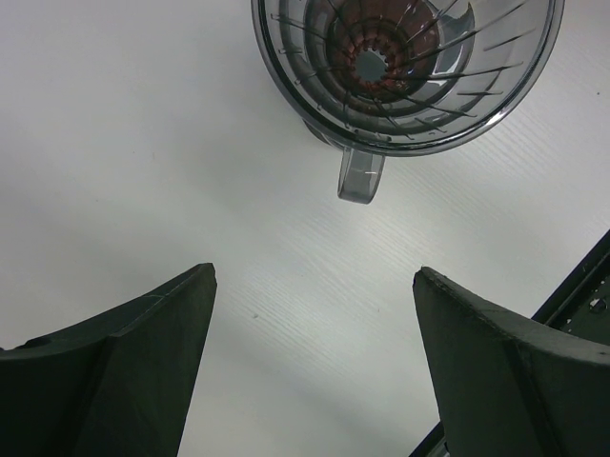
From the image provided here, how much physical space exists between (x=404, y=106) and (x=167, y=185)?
0.248 metres

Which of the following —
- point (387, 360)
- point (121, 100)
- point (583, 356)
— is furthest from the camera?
point (387, 360)

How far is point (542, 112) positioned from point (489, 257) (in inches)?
5.42

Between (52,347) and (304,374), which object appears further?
(304,374)

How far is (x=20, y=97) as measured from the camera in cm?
32.9

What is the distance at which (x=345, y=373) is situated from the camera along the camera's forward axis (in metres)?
0.373

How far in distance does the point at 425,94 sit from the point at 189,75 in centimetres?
23.7

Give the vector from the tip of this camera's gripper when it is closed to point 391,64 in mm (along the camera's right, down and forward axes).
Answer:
(42, -107, 48)

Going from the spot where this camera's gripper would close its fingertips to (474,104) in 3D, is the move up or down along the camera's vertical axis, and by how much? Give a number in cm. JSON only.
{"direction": "up", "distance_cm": 6.6}

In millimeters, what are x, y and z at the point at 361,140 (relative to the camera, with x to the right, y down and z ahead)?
(19, -32, 134)

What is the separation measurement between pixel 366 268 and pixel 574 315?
0.211 metres

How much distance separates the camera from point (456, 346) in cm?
10.5

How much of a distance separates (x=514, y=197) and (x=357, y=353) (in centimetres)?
21.0

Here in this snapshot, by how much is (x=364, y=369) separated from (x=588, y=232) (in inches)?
9.86

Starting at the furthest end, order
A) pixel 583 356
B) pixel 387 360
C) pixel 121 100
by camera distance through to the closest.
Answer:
pixel 387 360 > pixel 121 100 > pixel 583 356

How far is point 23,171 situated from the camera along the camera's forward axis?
1.119ft

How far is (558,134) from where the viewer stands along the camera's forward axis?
33.1 centimetres

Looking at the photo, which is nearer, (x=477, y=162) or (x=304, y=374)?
(x=477, y=162)

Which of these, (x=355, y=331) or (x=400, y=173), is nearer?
(x=400, y=173)

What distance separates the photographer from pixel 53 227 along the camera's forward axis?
35.0 centimetres

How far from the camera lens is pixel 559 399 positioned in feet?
0.198

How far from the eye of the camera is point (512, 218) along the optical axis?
0.345 metres

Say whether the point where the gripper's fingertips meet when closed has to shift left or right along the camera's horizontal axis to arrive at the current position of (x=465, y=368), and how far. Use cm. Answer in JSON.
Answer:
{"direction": "right", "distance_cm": 4.0}

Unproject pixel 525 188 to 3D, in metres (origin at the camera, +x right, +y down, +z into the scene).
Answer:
(0.198, -0.038, 0.340)

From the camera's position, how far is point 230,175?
34.0 cm

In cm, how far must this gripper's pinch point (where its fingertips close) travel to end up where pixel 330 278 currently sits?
21.0

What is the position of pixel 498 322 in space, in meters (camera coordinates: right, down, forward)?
(0.045, 0.023, 0.089)
